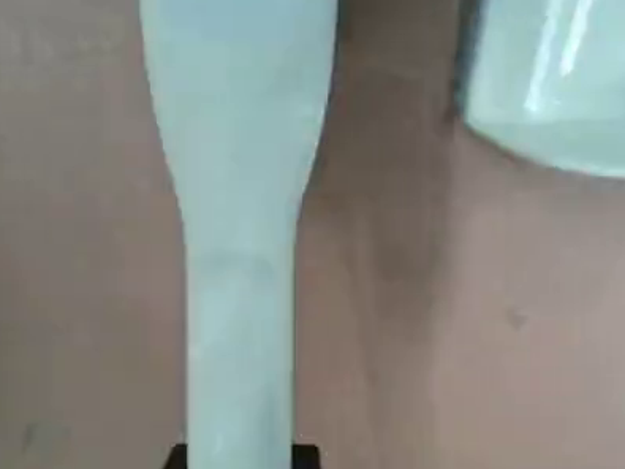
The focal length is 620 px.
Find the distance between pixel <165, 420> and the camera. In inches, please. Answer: Estimated at 9.6 in.
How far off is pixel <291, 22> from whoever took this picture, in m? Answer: Roughly 0.116 m from the viewpoint.
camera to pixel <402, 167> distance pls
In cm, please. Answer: Looks like 20.0 cm.
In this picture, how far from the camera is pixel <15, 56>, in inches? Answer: Roughly 7.4 in from the viewpoint.
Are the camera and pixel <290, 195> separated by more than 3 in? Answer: Yes
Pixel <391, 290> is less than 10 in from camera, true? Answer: Yes
